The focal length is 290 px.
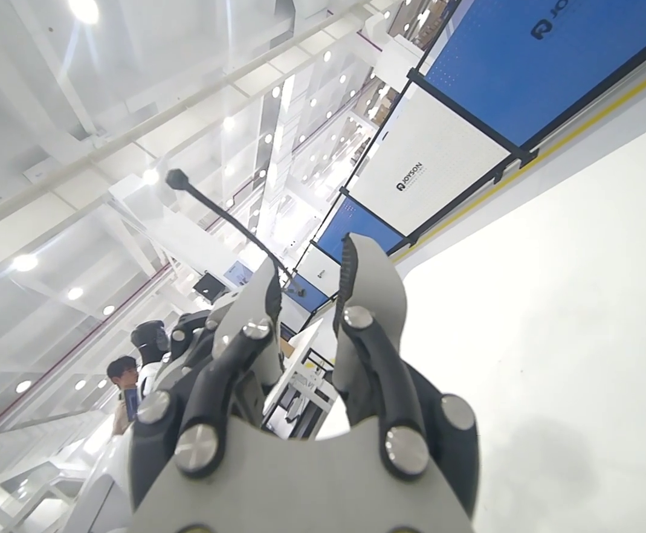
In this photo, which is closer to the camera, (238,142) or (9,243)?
(9,243)

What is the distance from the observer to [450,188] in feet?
8.297

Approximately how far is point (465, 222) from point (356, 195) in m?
1.244

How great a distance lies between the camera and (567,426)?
7.83 inches

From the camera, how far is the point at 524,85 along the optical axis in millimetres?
1842

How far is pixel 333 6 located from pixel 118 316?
10.165 metres

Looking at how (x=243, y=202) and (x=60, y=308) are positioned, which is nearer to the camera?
(x=60, y=308)

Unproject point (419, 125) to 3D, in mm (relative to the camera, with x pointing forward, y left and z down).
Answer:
(2306, -812, -1175)

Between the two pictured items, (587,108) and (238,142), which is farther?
(238,142)

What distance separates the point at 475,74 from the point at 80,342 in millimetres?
9309

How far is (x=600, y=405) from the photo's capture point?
0.191m

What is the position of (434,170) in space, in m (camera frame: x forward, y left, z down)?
(2.494, -1.010, -0.867)

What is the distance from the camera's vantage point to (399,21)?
8.465 metres

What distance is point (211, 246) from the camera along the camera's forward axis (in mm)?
5754

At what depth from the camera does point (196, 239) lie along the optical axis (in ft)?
18.818

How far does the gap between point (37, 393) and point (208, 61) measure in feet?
28.000

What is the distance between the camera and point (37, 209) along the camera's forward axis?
14.320 ft

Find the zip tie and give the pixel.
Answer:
[222, 215]
